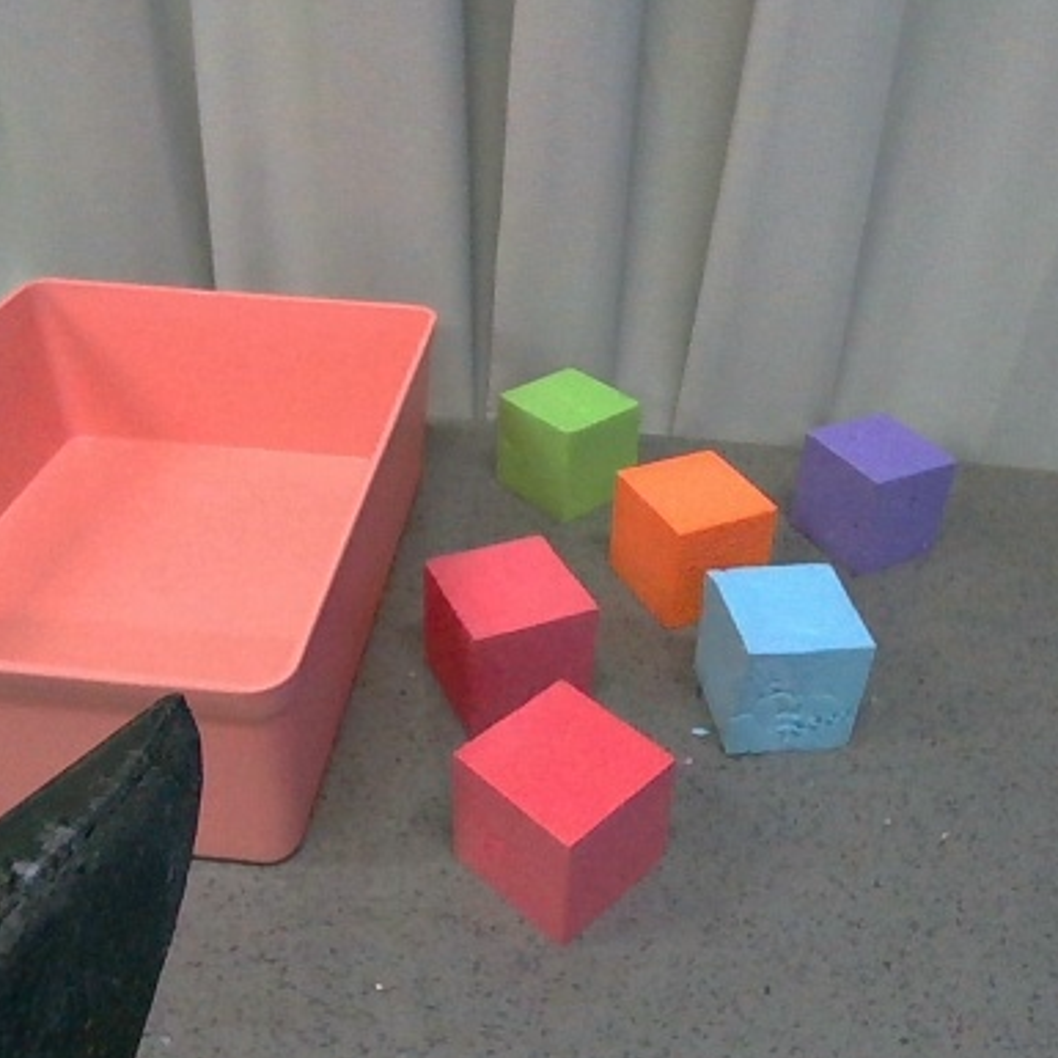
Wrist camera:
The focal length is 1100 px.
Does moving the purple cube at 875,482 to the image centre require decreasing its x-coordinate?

yes

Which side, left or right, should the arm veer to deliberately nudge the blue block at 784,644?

right

